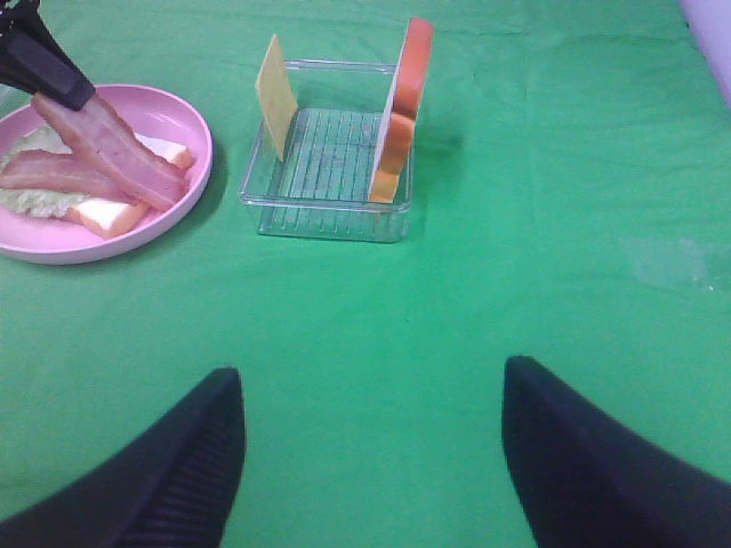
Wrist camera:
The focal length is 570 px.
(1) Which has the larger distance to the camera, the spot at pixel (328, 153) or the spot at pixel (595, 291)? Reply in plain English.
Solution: As for the spot at pixel (328, 153) and the spot at pixel (595, 291), the farther away is the spot at pixel (328, 153).
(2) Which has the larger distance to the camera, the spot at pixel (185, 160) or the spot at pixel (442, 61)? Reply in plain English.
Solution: As for the spot at pixel (185, 160) and the spot at pixel (442, 61), the farther away is the spot at pixel (442, 61).
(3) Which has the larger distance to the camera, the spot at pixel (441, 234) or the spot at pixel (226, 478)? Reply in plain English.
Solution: As for the spot at pixel (441, 234) and the spot at pixel (226, 478), the farther away is the spot at pixel (441, 234).
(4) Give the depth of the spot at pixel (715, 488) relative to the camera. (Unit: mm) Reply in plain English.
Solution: The z-distance from the camera to the spot at pixel (715, 488) is 71 mm.
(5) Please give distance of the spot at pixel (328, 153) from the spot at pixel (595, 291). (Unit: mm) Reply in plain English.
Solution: distance from the spot at pixel (328, 153) to the spot at pixel (595, 291) is roughly 261 mm
